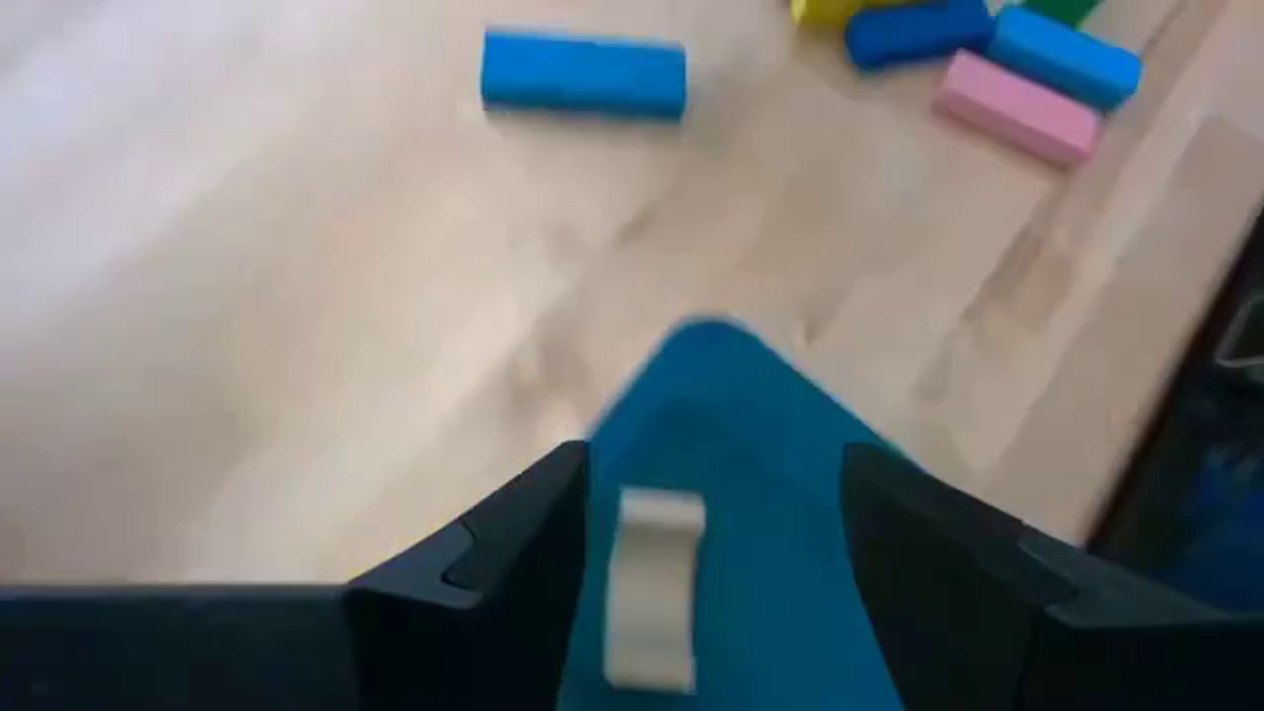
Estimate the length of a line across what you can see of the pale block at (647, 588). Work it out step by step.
True span ≈ 3.1 cm
Edge pixels: (607, 586), (694, 592)
Span in the image = sqrt((694 - 607)^2 + (592 - 586)^2) = 87 px
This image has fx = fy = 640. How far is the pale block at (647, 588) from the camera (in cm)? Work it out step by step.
Depth = focal length * true span / span in the image = 640 * 3.1 / 87 = 22.8 cm
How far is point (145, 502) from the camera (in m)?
0.233
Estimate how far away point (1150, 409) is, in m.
0.288
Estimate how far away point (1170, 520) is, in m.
0.270
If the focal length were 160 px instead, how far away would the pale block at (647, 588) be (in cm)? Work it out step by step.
Depth = focal length * true span / span in the image = 160 * 3.1 / 87 = 5.7 cm
